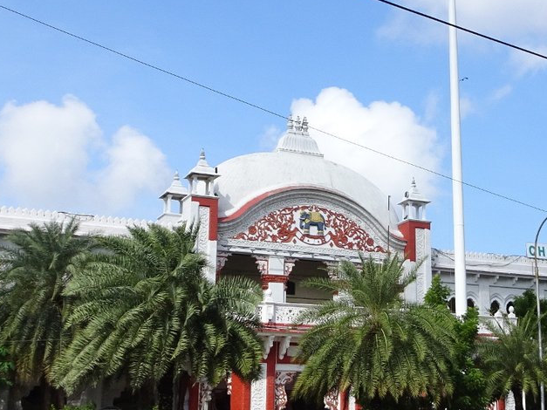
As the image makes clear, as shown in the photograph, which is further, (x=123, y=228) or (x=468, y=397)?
(x=123, y=228)

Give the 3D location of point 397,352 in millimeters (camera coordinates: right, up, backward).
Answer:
(3178, -3798, -24560)

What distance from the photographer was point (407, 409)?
26.6m

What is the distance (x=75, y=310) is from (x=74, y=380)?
1.82 meters

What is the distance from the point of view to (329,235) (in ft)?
117

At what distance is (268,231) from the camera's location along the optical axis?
3502 cm

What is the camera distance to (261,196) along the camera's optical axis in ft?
115

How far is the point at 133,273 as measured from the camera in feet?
79.7

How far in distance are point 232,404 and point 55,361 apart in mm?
5580

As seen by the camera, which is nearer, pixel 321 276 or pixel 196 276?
pixel 196 276

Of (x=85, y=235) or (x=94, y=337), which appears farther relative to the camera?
(x=85, y=235)

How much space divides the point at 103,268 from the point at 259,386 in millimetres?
9022

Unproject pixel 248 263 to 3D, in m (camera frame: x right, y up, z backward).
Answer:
(-0.90, -2.18, -36.84)

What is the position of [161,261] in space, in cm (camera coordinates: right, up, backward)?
(-267, -137, -2424)

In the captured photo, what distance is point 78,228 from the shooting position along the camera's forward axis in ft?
110

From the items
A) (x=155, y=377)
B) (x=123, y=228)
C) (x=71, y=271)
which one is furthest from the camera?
(x=123, y=228)

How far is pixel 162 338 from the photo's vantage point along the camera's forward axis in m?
23.2

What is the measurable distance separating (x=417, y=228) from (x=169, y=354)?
16309 mm

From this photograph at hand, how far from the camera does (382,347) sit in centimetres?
2451

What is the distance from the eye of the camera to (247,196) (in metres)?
36.2

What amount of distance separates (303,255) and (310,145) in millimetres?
6199

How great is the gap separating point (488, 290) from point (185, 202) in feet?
50.6

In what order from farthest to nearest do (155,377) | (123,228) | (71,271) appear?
(123,228) > (71,271) > (155,377)
